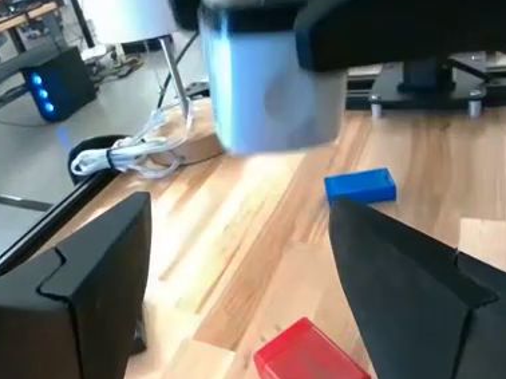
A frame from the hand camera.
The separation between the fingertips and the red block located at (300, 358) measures 0.199 m.
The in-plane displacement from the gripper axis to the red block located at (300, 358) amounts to 0.049 m right and 0.159 m down.
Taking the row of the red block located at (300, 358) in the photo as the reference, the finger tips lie above it.
